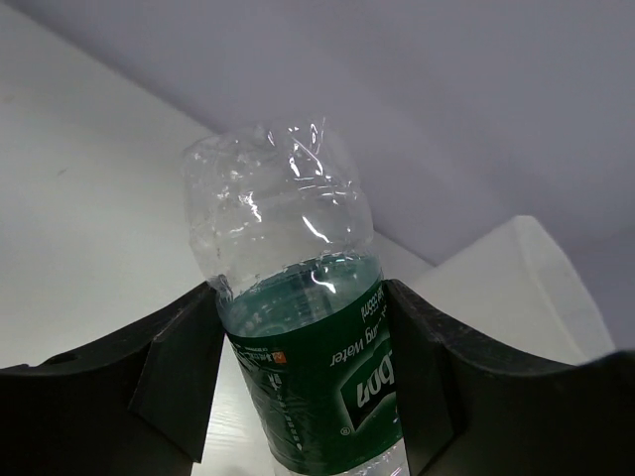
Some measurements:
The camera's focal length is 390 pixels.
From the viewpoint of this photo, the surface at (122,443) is 3 inches away.
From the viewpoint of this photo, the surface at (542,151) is 25 inches away.
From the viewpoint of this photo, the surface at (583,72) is 21 inches away.
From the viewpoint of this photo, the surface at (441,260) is 35 inches away.
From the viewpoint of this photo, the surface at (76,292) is 14 inches away.
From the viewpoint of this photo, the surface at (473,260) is 18 inches away.
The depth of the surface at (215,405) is 16 inches.
